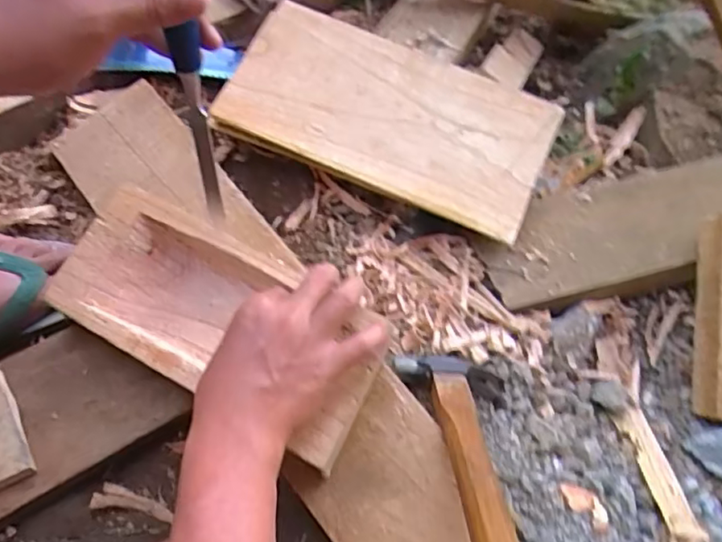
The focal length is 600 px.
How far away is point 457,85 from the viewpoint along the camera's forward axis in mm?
644

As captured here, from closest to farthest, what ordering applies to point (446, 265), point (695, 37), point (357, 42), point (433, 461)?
point (433, 461)
point (446, 265)
point (357, 42)
point (695, 37)

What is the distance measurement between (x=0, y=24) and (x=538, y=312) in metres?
0.482

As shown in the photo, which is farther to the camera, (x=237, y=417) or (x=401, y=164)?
(x=401, y=164)

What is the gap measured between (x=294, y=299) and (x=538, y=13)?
687 millimetres

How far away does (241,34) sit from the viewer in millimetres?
752

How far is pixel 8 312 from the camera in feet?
1.721

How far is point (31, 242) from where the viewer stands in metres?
0.564

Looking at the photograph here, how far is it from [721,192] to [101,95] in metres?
0.653

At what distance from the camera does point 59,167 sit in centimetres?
61.1

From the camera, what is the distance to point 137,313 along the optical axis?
0.481m

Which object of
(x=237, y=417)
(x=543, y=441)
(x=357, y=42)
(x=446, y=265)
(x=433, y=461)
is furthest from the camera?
(x=357, y=42)

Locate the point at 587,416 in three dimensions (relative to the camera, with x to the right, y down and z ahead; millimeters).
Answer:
(208, 135, 562)

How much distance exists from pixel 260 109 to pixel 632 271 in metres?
0.405

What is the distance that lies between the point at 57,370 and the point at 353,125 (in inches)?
14.42

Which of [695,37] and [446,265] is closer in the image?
[446,265]

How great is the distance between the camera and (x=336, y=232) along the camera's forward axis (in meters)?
0.627

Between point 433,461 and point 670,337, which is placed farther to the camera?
point 670,337

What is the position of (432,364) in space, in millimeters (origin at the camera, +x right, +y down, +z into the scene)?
(64, 85, 546)

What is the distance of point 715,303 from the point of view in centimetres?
57.1

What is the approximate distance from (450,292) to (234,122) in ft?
0.918

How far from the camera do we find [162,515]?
0.493 meters

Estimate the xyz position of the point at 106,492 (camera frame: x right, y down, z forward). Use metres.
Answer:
(-0.206, 0.179, 0.470)
